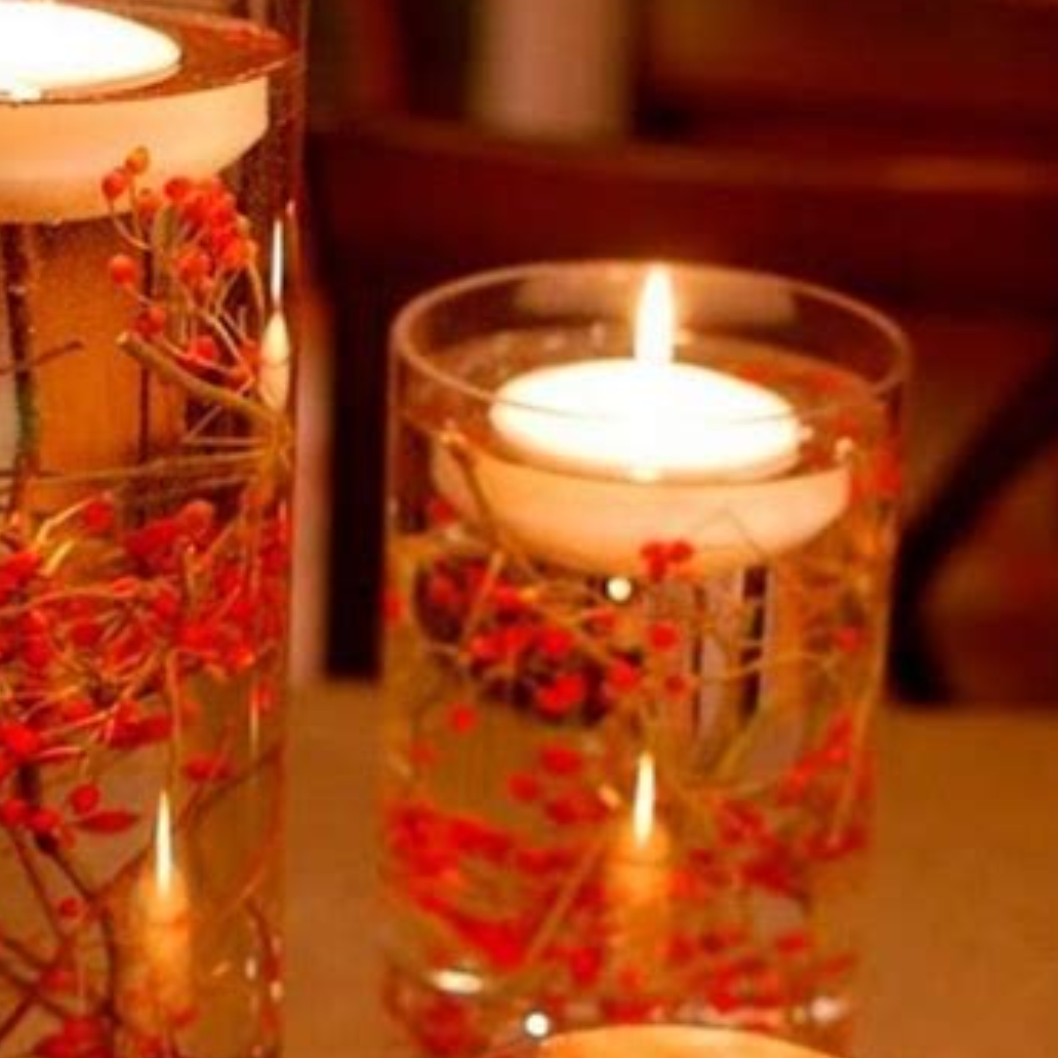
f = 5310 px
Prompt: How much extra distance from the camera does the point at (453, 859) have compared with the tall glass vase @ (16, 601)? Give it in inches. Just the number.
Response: 5.0

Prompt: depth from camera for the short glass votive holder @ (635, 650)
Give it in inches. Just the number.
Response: 35.0

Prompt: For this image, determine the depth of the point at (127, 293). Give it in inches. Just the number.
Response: 31.0

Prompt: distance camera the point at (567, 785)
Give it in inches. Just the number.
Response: 35.7

